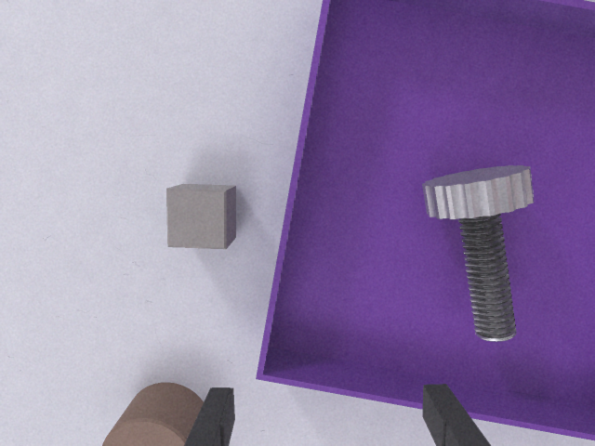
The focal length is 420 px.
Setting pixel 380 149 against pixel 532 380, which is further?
pixel 532 380

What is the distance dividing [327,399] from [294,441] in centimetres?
3.6

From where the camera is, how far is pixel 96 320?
248mm

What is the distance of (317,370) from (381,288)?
2.27 inches

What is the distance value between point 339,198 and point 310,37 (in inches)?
3.36

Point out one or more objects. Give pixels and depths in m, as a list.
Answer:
- bolt (483, 236): 0.197 m
- tray (406, 266): 0.233 m
- cylinder (157, 417): 0.220 m
- cube (201, 216): 0.205 m

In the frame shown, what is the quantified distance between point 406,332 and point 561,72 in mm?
160

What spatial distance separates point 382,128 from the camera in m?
0.221

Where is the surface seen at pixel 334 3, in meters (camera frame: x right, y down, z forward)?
(0.019, -0.111, 0.210)

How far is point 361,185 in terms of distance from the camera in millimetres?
226

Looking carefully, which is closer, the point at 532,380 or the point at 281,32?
the point at 281,32

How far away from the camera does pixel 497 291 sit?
0.200m

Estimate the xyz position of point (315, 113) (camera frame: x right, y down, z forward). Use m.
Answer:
(0.010, -0.058, 0.220)

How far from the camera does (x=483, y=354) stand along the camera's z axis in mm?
241

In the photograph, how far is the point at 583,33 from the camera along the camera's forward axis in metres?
0.207

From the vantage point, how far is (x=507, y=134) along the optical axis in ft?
0.719

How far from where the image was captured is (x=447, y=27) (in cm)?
21.1
